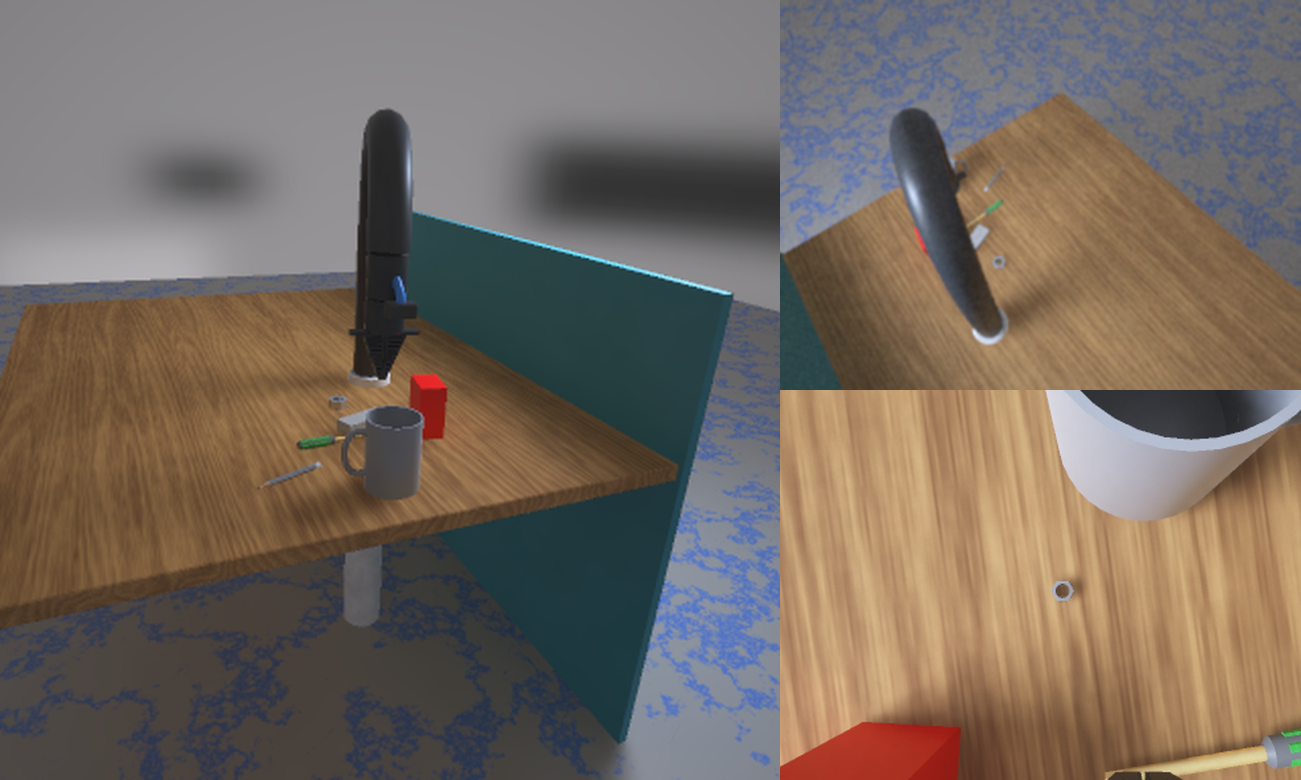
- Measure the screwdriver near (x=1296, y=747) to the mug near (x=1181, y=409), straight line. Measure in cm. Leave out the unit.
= 16.9
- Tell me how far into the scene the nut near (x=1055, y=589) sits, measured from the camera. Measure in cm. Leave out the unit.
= 23.4
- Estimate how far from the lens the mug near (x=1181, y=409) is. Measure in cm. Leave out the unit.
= 23.1
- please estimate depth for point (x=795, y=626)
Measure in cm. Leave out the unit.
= 25.2
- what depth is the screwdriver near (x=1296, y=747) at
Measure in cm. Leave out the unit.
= 20.9
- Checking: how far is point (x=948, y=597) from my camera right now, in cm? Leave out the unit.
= 24.5
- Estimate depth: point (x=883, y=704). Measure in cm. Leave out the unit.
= 24.7
